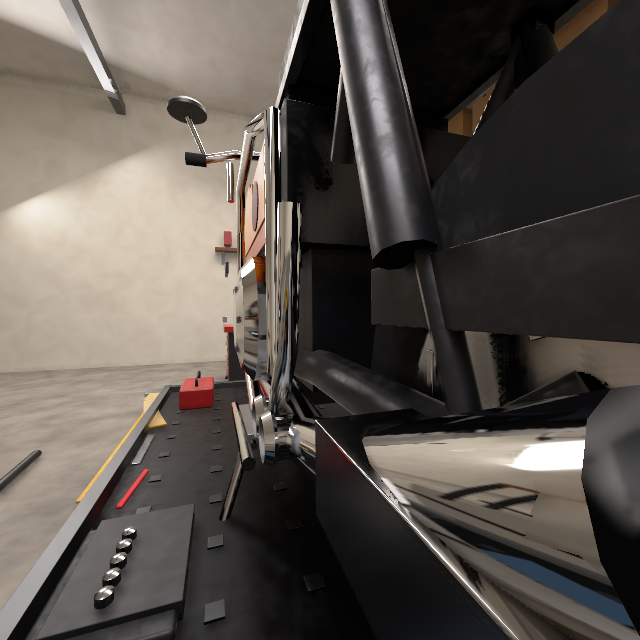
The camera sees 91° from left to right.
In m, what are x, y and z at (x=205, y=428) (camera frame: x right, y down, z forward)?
(-0.657, 0.623, 1.789)

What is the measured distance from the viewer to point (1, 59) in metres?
4.03

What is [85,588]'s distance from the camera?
702 mm

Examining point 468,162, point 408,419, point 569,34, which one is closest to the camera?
point 408,419

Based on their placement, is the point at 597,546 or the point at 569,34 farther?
the point at 569,34

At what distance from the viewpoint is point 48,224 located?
4.42 metres

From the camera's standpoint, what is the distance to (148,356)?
485.2 cm

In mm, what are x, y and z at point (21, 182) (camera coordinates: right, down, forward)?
(-4134, -1904, 4316)

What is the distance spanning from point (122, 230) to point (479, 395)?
555.4 cm

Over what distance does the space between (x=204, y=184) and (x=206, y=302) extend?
75.18 inches

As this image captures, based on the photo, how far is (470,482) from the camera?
16.1cm

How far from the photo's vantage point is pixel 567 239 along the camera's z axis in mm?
250

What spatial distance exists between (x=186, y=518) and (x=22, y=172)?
567.6 centimetres

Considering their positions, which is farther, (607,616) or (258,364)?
(258,364)

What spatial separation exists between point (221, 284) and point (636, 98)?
526.7 cm

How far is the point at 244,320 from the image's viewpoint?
3.247 ft

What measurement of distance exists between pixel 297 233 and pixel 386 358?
328 millimetres

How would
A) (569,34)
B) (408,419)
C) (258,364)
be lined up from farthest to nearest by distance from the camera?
(569,34) > (258,364) > (408,419)

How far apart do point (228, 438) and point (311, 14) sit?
1.68 meters

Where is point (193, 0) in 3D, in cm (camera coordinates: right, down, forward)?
(-133.5, -337.2, 328.9)

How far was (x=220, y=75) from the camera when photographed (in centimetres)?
433.2

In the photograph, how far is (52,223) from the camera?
4435 mm

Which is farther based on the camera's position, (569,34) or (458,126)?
(458,126)
